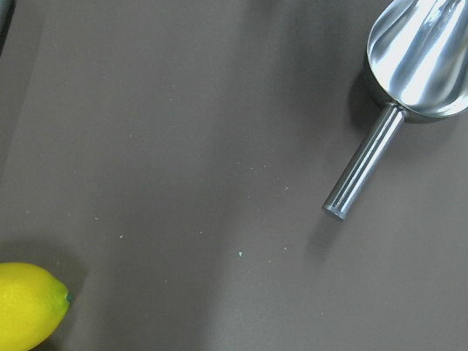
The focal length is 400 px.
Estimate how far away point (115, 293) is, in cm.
32.6
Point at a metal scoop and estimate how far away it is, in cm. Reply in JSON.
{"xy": [432, 41], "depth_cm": 32.1}
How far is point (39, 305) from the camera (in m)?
0.282
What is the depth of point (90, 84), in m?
0.333
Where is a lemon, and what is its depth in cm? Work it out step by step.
Location: (33, 297)
Endpoints: (35, 266), (35, 346)
Size in pixels = 346 - 266 = 80 px
Physical size: about 5.6 cm
Distance = focal length * physical size / size in pixels = 400 * 5.6 / 80 = 28.0 cm
